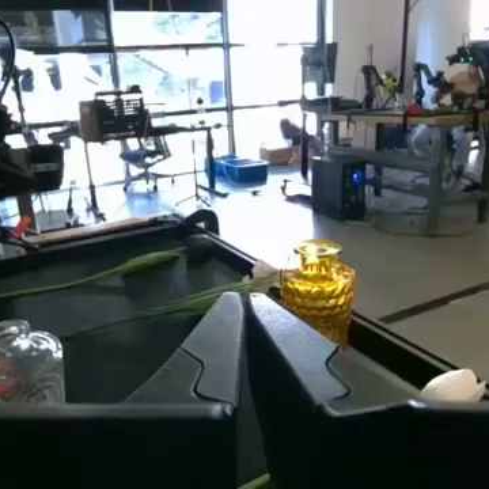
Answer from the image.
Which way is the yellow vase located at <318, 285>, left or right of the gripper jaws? right
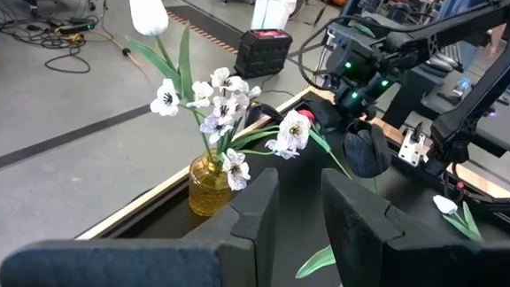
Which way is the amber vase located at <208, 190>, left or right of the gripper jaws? left
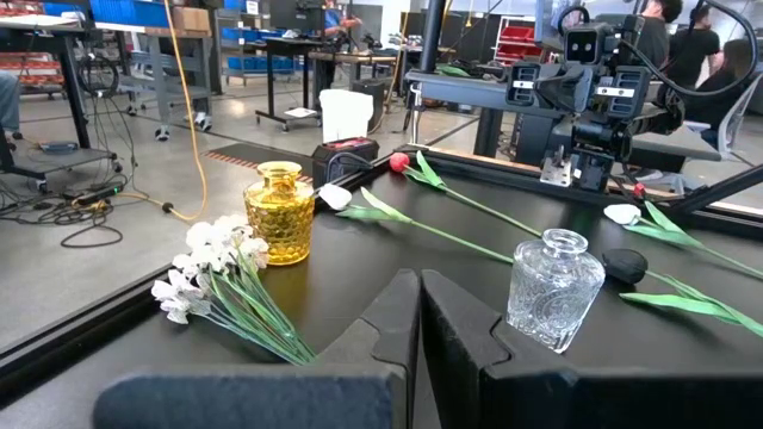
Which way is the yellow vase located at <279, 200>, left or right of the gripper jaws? left
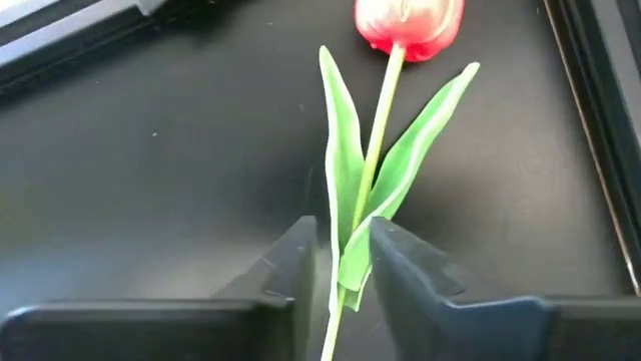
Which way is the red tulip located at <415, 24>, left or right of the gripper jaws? right
